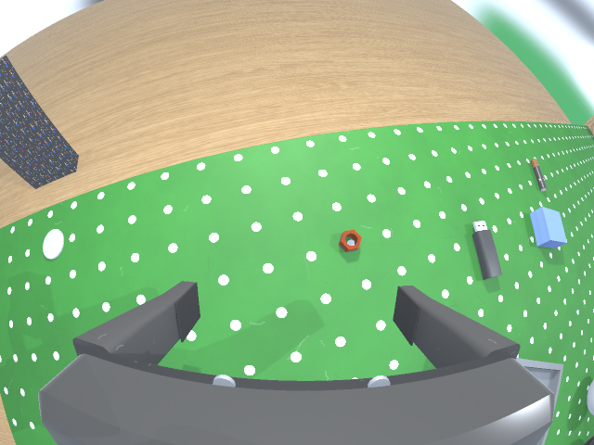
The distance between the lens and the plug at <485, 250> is 17.5 cm.
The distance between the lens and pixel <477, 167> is 22.3 cm.
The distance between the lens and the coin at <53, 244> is 14.5 cm.
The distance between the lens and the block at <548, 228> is 18.5 cm.
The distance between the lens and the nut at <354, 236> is 17.4 cm.
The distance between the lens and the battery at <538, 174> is 23.1 cm.
